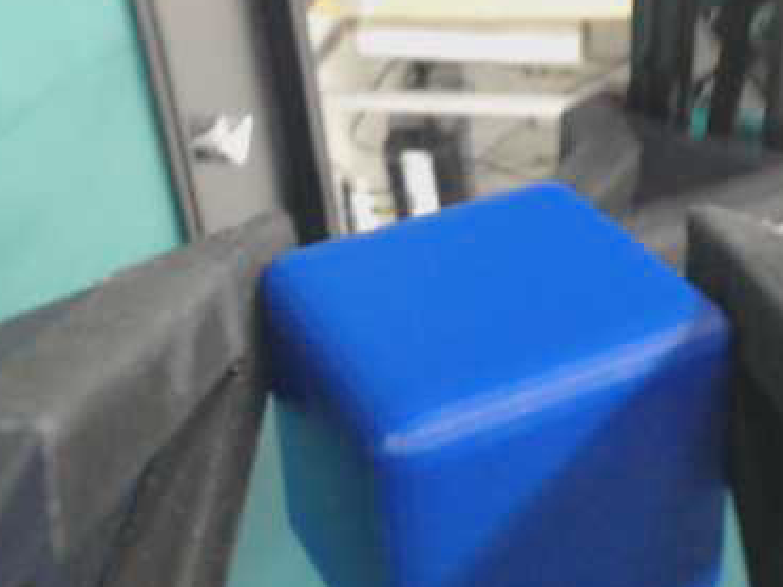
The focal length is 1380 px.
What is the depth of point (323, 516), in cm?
14.3
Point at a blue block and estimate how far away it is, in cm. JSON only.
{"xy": [501, 381], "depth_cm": 12.7}
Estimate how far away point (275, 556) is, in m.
0.659
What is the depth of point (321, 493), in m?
0.141
